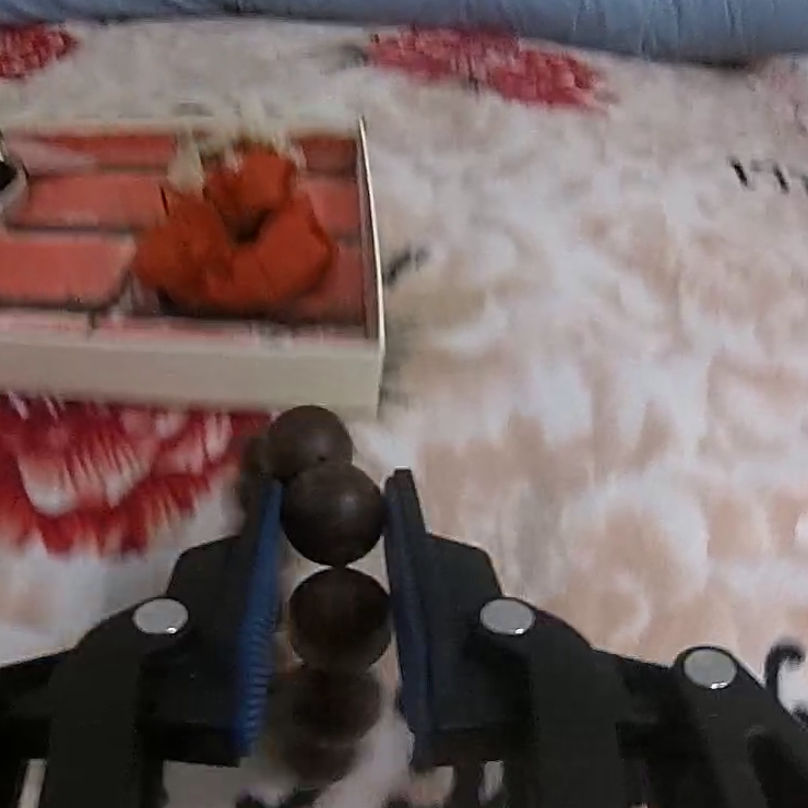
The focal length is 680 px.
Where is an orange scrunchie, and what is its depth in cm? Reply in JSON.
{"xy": [246, 245], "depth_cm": 29.9}
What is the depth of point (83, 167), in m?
0.430
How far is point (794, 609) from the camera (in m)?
0.183
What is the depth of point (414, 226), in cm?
39.1
